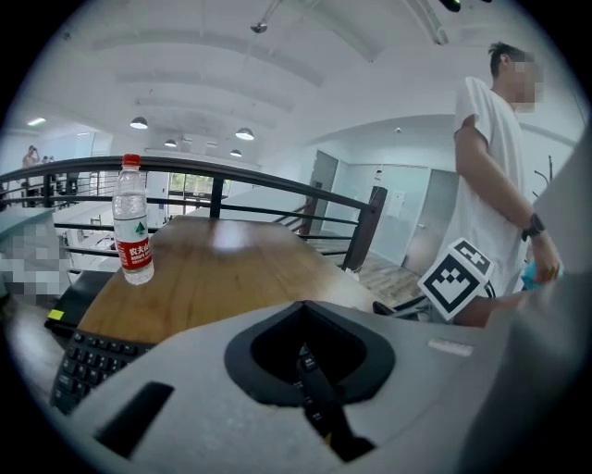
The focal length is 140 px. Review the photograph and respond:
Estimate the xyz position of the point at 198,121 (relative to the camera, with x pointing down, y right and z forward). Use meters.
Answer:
(-3.999, -3.570, 3.445)

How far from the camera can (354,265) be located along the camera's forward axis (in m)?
1.78

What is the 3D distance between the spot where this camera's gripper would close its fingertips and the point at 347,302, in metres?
0.23

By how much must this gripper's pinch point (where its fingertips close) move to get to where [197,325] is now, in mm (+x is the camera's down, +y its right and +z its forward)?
(79, -158, 47)

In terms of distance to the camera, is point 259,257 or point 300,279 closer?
point 300,279

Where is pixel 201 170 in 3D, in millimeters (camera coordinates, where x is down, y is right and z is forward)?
(-347, -531, 622)

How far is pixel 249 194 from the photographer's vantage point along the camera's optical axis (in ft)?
7.12

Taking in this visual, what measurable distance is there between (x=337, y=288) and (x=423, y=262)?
11.219 ft

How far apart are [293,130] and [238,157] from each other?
3.27 metres

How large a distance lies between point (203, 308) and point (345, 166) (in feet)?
16.45

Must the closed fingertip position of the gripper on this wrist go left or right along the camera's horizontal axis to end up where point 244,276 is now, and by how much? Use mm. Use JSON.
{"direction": "left", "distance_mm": 137}

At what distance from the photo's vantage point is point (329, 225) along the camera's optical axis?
460.3cm

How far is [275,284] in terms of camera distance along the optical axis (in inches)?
12.02

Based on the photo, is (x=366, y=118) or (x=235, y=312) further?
(x=366, y=118)

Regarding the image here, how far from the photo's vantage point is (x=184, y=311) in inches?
6.61

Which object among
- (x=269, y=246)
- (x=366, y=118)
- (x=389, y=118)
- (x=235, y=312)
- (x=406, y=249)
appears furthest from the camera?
(x=406, y=249)

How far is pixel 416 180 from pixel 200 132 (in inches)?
279.67

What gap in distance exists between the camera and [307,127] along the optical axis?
280.1cm

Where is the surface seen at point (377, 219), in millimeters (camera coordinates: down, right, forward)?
(-197, 991, 1645)

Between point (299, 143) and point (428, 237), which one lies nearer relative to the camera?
point (428, 237)

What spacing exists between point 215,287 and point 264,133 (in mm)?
5825

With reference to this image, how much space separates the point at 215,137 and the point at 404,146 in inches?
247.14

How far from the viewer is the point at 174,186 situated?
4.54m

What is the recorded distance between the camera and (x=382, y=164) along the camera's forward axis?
3.27 meters

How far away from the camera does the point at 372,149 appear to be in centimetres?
336.9

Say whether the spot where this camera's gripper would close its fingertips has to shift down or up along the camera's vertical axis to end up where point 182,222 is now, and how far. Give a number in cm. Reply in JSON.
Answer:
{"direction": "up", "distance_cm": 10.9}

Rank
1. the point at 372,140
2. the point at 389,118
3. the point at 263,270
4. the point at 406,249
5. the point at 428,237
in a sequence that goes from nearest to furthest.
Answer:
the point at 263,270, the point at 389,118, the point at 428,237, the point at 406,249, the point at 372,140
